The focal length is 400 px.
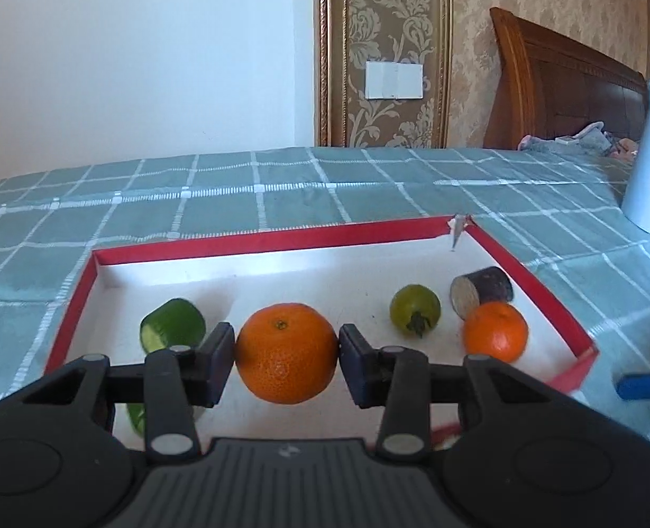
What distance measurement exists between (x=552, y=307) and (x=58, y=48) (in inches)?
34.04

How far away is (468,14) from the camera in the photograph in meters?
0.913

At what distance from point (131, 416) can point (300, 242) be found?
0.187 meters

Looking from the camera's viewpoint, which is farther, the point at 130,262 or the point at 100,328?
the point at 130,262

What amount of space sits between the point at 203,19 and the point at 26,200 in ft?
1.684

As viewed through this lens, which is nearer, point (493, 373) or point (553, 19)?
point (493, 373)

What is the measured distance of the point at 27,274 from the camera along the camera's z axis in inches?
11.23

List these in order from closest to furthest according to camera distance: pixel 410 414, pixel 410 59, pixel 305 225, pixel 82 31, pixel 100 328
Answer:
pixel 410 414, pixel 100 328, pixel 305 225, pixel 82 31, pixel 410 59

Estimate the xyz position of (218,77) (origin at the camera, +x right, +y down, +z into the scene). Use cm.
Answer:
(-22.1, -39.2, 74.3)

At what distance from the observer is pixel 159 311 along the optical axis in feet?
0.699

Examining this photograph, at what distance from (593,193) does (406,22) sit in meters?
0.577

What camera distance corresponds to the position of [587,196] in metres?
0.517

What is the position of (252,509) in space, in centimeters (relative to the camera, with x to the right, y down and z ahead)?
(-0.9, 3.5, 4.7)

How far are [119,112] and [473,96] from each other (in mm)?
969

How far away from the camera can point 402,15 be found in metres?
0.775

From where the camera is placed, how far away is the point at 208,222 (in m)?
0.388

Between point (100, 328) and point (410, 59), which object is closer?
point (100, 328)

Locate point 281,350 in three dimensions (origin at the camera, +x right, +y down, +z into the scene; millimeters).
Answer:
(-15, 30, 134)

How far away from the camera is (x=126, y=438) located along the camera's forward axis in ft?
0.545

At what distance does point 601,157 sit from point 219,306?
0.942 metres

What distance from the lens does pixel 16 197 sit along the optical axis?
1.434ft

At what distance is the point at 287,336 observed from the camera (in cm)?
13.7

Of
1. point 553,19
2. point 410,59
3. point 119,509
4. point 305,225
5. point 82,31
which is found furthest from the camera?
point 553,19
